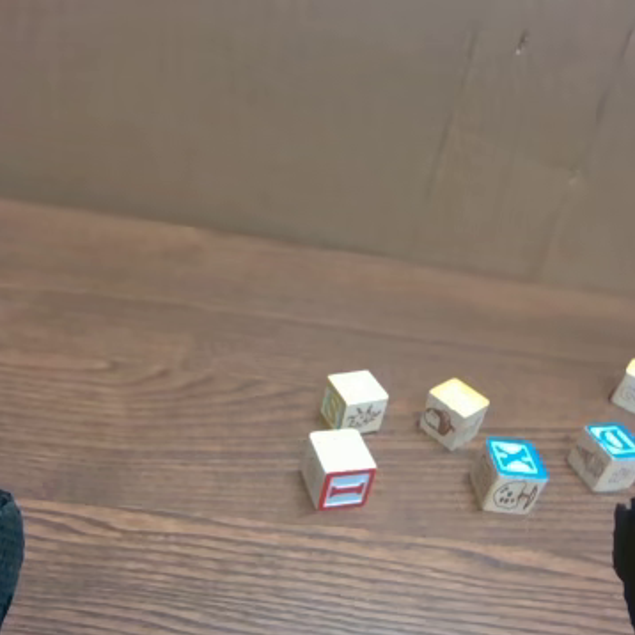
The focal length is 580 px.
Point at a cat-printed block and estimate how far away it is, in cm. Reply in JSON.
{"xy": [353, 407], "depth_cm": 35.3}
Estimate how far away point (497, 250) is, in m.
0.637
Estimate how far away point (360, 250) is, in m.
0.635
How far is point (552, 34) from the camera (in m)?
0.531
